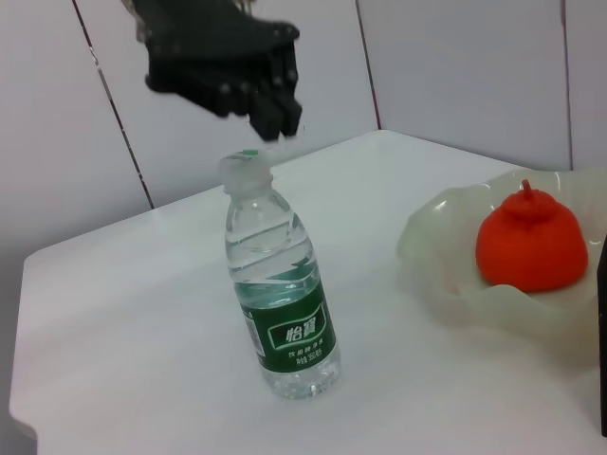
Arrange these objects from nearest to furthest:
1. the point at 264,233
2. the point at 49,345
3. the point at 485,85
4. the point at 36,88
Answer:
1. the point at 264,233
2. the point at 49,345
3. the point at 485,85
4. the point at 36,88

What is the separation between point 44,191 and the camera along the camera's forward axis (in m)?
0.865

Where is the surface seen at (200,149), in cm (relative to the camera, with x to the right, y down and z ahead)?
(-17.6, -12.9, 92.6)

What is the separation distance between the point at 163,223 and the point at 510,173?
1.619 feet

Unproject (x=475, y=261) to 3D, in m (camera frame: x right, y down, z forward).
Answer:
(0.147, 0.028, 0.509)

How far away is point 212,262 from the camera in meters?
0.672

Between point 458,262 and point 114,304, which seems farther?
point 114,304

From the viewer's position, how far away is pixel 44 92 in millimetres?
823

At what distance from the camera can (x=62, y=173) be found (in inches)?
34.15

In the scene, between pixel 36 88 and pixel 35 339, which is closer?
pixel 35 339

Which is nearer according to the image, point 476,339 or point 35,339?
point 476,339

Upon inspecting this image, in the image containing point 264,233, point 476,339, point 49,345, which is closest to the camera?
point 264,233

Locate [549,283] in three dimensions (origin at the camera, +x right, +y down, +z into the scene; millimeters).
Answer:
(188, 43, 454)

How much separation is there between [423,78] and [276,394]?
0.560 m

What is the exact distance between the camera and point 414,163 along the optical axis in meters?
0.807

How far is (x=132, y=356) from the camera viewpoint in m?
0.529

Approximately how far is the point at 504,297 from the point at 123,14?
2.233 feet

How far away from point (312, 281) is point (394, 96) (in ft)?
2.036

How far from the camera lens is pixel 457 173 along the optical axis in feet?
2.426

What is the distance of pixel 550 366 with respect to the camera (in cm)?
39.4

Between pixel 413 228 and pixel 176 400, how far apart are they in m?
0.244

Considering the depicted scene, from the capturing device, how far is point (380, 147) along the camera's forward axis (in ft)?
2.983

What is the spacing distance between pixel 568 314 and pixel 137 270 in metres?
0.499
